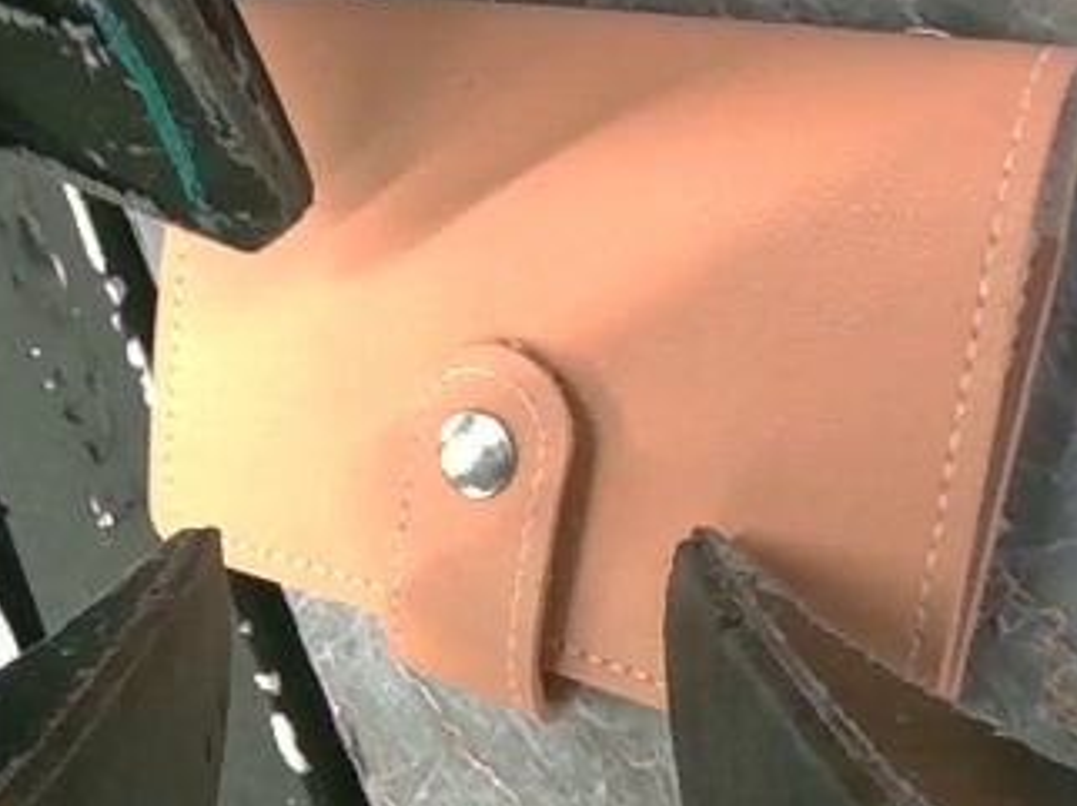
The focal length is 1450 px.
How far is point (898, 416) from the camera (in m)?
0.140
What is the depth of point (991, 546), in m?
0.152
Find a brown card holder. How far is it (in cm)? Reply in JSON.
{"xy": [670, 252], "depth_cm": 15.1}
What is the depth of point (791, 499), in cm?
14.6
